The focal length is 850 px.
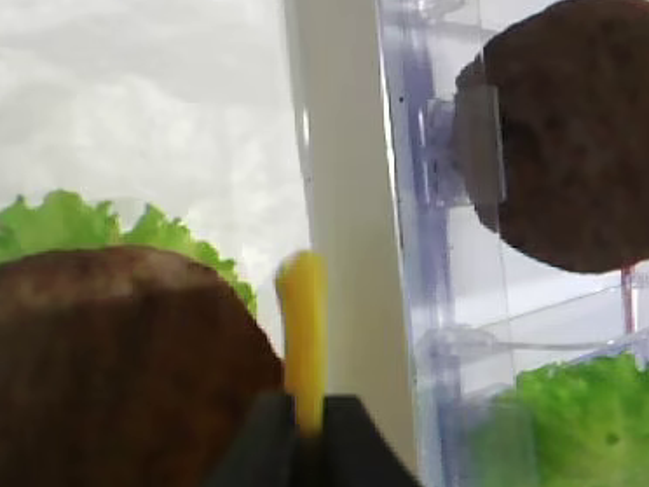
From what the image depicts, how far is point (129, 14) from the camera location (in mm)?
209

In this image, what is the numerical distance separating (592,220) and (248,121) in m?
0.118

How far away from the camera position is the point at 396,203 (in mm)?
248

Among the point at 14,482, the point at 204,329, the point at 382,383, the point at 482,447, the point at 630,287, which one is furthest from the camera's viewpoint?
the point at 630,287

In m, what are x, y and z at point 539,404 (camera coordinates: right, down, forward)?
(0.074, 0.055, 0.296)

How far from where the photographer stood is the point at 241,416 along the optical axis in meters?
0.169

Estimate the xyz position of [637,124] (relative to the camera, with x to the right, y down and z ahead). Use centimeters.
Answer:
(9.6, -3.6, 26.6)

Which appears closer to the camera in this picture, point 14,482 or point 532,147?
point 14,482

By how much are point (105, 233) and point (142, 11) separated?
0.221 feet

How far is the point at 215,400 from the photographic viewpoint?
0.539ft

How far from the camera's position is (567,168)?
11.06 inches

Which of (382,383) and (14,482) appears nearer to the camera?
(14,482)

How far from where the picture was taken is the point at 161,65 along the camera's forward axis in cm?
21.4

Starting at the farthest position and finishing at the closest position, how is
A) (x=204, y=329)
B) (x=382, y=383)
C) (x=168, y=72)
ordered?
1. (x=382, y=383)
2. (x=168, y=72)
3. (x=204, y=329)

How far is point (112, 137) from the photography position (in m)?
0.202

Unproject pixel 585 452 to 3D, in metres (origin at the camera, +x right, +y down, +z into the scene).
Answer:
(0.088, 0.071, 0.291)

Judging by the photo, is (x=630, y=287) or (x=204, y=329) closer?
(x=204, y=329)

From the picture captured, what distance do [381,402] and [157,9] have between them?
0.417 ft

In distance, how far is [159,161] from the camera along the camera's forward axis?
0.694 ft

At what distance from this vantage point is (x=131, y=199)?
0.671ft

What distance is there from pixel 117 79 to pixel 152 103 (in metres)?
0.011

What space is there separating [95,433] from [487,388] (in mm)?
186

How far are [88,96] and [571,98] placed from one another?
15.7 centimetres
